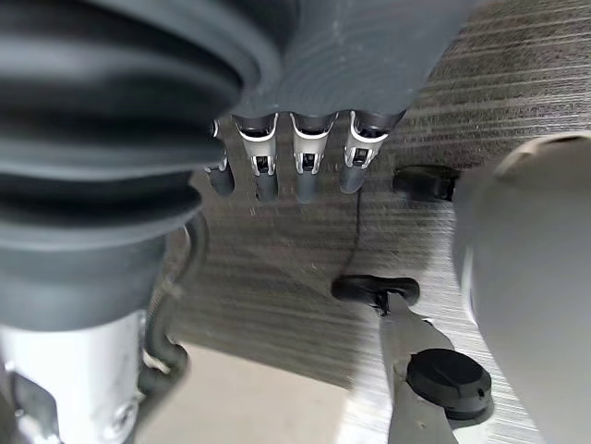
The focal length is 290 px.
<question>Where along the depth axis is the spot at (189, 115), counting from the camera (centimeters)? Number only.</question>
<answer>6</answer>
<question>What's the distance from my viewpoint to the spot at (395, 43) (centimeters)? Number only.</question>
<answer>7</answer>
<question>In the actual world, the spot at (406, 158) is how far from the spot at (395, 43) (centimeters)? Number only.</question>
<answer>56</answer>
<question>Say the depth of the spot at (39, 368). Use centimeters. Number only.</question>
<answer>10</answer>
